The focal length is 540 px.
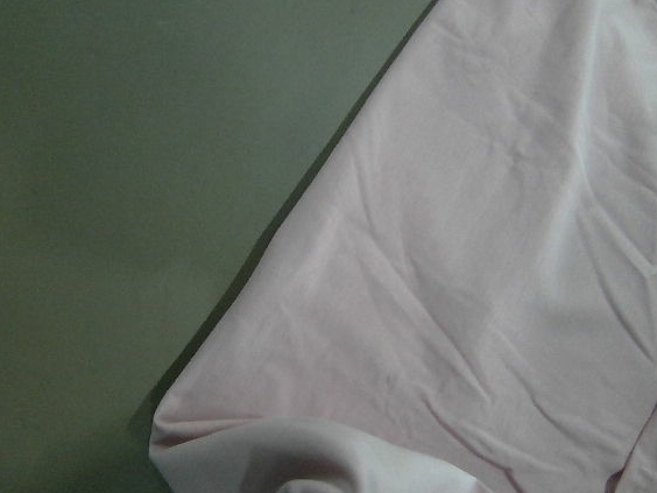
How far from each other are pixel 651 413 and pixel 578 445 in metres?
0.049

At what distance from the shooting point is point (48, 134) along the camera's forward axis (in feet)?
0.767

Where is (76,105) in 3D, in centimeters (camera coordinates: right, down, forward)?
(-11.1, -6.2, 23.7)

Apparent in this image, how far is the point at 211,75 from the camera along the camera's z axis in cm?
25.1

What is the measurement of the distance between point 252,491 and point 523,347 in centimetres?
16.4

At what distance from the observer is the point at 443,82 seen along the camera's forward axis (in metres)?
0.276

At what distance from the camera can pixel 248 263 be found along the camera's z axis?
25.4 centimetres

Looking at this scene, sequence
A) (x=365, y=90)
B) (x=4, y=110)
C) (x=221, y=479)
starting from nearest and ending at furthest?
(x=221, y=479) → (x=4, y=110) → (x=365, y=90)

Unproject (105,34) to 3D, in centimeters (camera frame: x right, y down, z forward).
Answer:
(-10.0, -9.5, 24.0)

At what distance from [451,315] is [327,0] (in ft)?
0.548

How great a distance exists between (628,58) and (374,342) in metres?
0.212

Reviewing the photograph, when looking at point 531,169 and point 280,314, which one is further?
point 531,169

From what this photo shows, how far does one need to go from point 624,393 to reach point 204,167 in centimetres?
25.4

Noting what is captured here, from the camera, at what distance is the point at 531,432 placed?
28.4 cm

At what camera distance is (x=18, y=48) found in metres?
0.231

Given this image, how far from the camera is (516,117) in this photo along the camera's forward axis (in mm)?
285

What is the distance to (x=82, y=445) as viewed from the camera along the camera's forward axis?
0.770 ft

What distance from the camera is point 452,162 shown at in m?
0.276

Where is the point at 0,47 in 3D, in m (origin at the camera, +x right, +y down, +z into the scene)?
(-0.142, -0.086, 0.230)

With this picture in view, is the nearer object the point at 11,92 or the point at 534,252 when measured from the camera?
the point at 11,92

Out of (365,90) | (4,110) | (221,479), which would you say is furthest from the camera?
(365,90)

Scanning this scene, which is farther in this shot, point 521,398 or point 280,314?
point 521,398

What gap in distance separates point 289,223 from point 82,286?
0.096 metres
